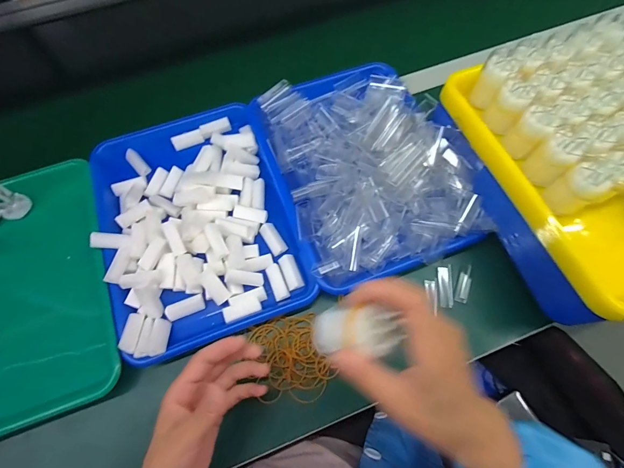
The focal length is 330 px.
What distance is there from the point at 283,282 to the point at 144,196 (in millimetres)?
233

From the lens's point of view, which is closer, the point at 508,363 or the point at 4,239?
the point at 4,239

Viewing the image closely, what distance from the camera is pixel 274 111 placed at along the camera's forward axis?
0.509 metres

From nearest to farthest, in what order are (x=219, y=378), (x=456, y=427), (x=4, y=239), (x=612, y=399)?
(x=456, y=427) → (x=219, y=378) → (x=4, y=239) → (x=612, y=399)

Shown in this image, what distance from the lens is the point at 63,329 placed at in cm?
51.7

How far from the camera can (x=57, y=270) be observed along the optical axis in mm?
501

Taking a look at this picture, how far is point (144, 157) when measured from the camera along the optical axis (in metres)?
0.510

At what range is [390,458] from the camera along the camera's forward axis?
386 mm

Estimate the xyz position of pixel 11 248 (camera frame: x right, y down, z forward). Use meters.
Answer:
(-0.427, 0.021, 0.470)

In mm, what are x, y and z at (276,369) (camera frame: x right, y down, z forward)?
(-43, 163, 396)

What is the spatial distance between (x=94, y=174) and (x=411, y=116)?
0.451m

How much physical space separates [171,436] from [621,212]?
51.8 centimetres

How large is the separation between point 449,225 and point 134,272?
41.2cm

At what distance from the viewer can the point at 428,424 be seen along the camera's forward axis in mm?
221

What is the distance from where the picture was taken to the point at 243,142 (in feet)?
1.630

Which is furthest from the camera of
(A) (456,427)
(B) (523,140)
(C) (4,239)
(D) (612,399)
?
(D) (612,399)

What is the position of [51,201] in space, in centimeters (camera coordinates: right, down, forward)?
(-38.1, -4.8, 48.3)

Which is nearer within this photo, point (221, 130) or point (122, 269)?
point (122, 269)

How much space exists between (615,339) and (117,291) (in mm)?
1930

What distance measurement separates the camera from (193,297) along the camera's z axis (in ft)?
1.386

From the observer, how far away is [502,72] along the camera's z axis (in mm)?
385

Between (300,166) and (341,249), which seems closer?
(341,249)

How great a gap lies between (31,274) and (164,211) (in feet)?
0.740
